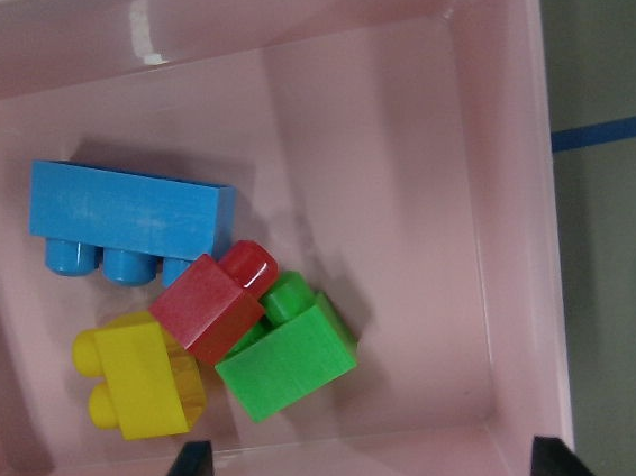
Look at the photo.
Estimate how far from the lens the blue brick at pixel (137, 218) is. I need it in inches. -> 10.1in
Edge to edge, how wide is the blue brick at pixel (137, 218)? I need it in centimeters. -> 5.7cm
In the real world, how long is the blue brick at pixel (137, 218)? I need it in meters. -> 0.098m
